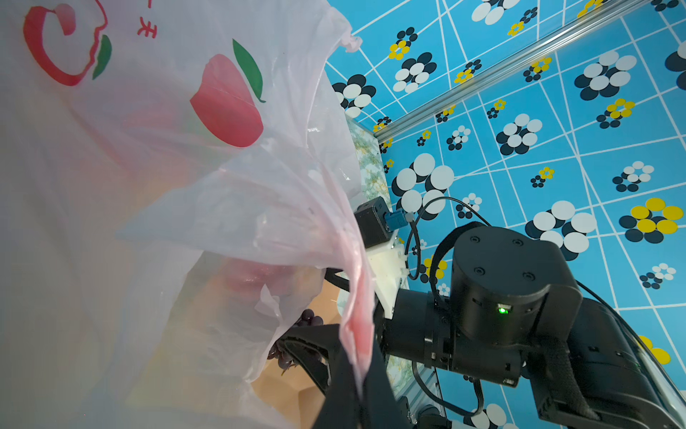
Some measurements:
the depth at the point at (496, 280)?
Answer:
14.2 cm
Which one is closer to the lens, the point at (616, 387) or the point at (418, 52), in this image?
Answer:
The point at (616, 387)
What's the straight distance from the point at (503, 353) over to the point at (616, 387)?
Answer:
6.3 cm
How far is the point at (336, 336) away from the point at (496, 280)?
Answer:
13.2 cm
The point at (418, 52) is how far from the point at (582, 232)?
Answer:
58.8 cm
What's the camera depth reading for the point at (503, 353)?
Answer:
18.0 cm
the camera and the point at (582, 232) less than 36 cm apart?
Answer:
No
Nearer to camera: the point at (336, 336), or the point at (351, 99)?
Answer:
The point at (336, 336)
